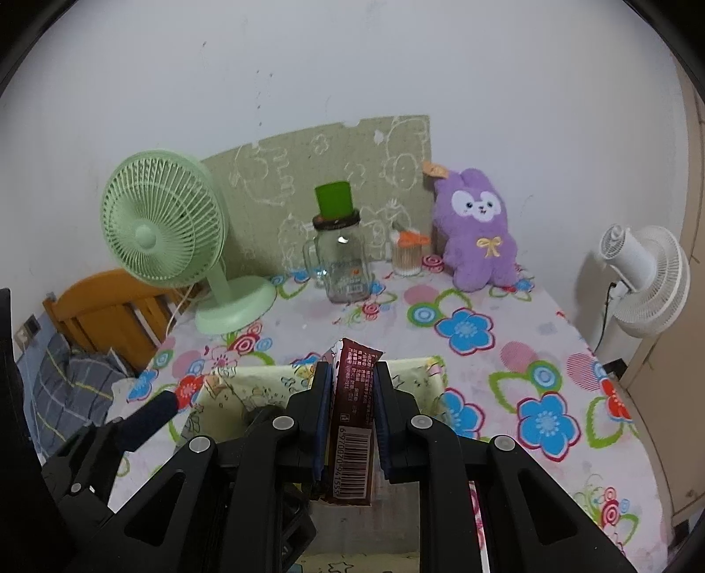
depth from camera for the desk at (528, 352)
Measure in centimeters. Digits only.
29.3
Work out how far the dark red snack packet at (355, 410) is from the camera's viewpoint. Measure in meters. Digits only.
0.105
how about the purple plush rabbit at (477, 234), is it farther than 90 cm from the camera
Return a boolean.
false
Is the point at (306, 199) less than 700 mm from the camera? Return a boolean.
true
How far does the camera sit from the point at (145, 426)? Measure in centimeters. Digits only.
11.6
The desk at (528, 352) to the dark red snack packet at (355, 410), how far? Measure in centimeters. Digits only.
29.6
